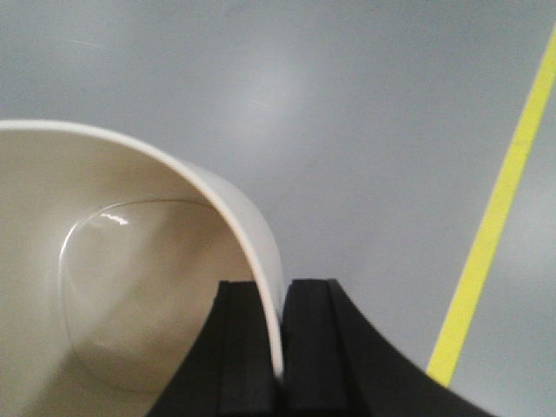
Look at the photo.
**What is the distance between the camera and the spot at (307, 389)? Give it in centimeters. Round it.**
8 centimeters

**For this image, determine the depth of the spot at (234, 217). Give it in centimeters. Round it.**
10 centimeters

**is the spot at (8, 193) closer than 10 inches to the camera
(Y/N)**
Y

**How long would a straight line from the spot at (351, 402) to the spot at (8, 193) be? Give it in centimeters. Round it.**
13 centimeters

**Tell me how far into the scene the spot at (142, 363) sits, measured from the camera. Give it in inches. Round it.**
7 inches

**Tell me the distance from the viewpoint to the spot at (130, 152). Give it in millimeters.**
135 millimeters

